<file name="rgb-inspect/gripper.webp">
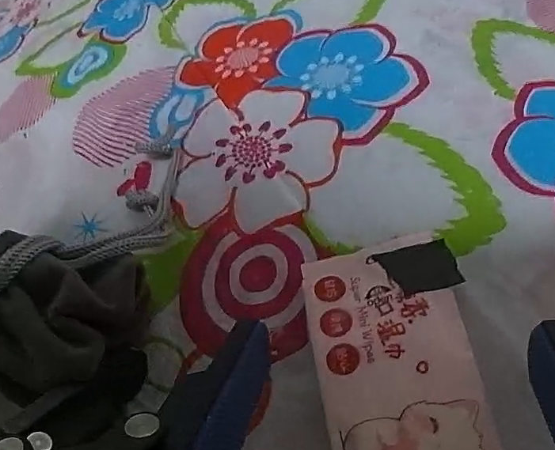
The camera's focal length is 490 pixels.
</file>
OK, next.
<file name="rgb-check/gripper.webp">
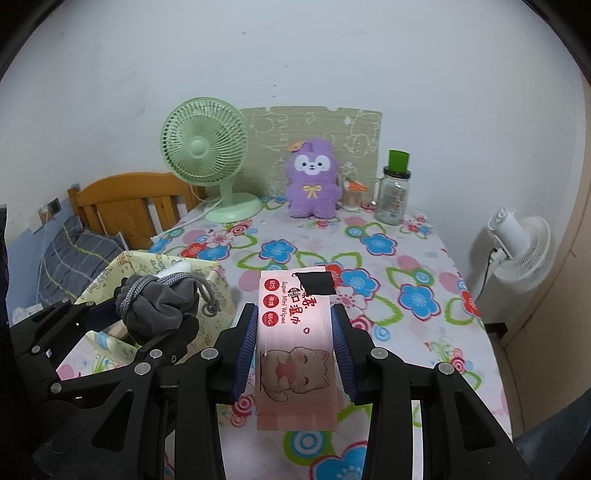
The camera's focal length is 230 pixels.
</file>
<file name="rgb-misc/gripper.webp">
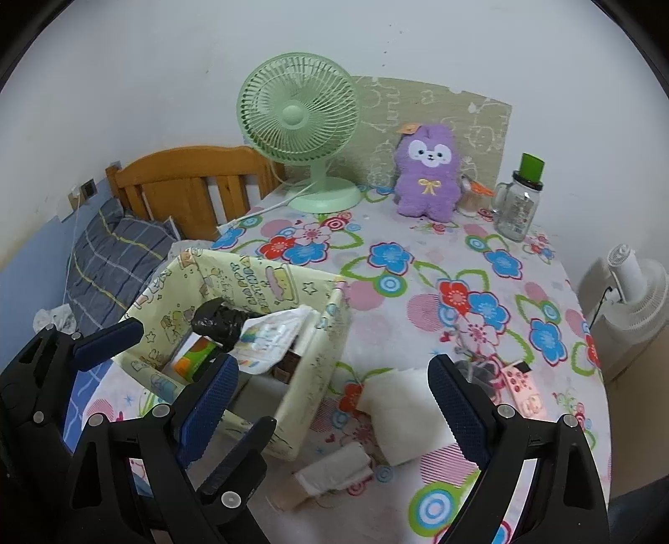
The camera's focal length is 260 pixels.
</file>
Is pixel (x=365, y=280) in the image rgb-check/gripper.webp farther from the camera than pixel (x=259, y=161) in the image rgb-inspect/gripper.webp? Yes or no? Yes
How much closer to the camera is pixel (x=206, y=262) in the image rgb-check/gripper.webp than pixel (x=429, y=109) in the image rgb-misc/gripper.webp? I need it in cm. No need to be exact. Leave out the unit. 17
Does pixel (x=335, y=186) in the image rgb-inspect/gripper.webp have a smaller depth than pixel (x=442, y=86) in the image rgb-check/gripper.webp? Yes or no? Yes
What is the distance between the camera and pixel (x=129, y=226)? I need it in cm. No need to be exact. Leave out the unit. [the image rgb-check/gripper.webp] 83
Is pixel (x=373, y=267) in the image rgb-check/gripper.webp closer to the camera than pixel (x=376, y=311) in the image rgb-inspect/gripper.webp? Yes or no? No
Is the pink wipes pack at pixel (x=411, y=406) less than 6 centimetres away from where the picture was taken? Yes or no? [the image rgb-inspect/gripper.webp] No
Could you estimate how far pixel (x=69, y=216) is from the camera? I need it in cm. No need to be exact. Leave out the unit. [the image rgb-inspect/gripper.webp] 19
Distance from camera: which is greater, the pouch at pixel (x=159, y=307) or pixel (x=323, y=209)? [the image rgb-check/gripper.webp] pixel (x=323, y=209)
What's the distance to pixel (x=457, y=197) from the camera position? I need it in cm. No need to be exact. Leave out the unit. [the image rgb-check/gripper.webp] 59
